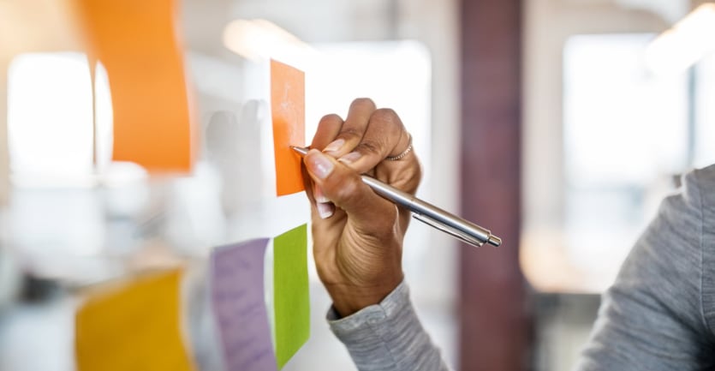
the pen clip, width About 0.4 cm, judging by the image.
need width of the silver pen Looks like 1.0 cm.
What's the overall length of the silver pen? Looks like 12.8 cm.
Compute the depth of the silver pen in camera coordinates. Around 48.7 cm.
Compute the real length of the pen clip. About 4.5 cm.
